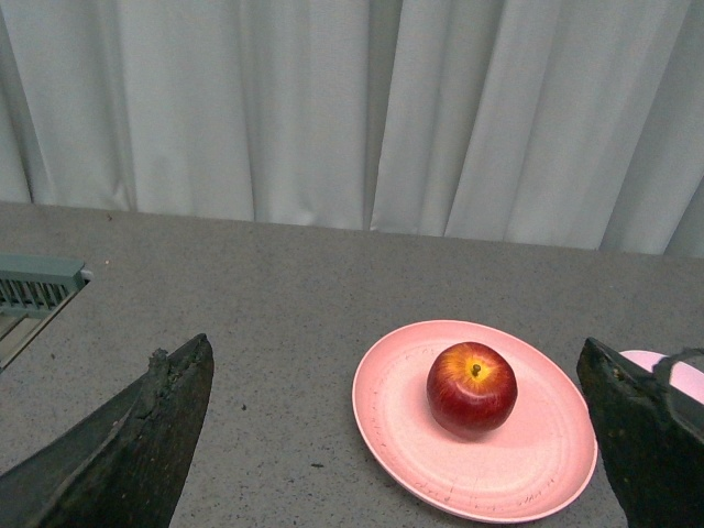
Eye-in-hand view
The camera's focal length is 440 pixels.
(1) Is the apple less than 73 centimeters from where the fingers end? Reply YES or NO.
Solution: YES
